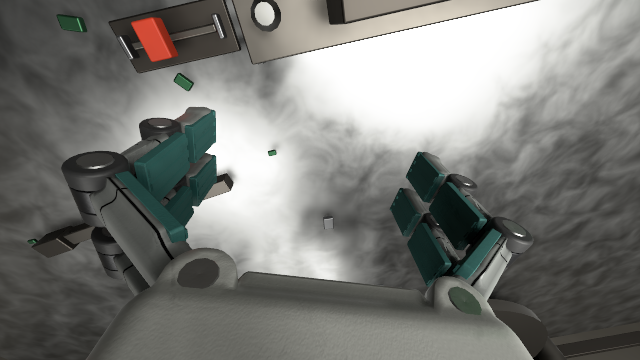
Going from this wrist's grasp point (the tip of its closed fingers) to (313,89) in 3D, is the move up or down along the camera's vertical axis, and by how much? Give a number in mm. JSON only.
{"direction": "up", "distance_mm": 109}

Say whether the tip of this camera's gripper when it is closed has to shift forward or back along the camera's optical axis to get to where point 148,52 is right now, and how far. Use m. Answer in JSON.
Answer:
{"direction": "forward", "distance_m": 0.078}

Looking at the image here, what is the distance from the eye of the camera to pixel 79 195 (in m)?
0.07

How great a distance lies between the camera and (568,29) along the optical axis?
0.951 ft

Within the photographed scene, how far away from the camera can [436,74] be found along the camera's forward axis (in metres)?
0.31

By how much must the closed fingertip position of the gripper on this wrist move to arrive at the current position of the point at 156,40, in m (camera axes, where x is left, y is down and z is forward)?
(0.153, -0.124, 0.073)

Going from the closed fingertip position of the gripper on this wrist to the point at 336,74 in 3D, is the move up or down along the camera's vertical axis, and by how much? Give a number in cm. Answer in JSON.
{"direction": "up", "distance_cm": 12.5}

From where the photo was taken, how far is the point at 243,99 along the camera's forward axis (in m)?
0.30

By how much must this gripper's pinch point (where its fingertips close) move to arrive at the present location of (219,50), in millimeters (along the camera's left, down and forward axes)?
(107, -134, 108)

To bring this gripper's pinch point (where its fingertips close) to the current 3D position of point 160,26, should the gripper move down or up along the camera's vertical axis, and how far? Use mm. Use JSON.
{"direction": "up", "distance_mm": 137}

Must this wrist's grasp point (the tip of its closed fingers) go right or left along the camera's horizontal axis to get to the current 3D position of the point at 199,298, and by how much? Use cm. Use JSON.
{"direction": "left", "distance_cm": 1.9}

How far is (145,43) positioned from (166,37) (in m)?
0.02

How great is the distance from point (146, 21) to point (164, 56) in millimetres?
29

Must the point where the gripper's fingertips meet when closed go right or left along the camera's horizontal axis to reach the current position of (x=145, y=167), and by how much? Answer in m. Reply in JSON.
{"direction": "left", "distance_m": 0.054}

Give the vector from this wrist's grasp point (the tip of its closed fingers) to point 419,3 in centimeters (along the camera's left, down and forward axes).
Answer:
(-7.5, -11.8, 1.8)

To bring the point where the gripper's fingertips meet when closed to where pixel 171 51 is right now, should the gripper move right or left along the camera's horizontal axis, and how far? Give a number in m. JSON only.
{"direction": "left", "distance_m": 0.145}

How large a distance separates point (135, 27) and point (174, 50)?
0.03m

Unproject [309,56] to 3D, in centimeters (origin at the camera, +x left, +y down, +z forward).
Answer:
(1.3, -14.9, 28.1)

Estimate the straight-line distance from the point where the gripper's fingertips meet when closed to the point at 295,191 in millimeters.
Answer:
245

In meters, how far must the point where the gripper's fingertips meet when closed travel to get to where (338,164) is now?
0.22
